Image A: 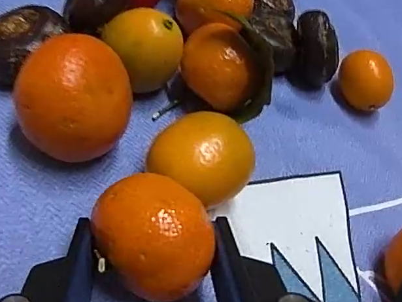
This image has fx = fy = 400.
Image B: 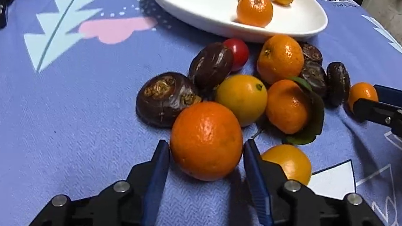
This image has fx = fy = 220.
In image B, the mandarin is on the right.
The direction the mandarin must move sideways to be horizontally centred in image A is right.
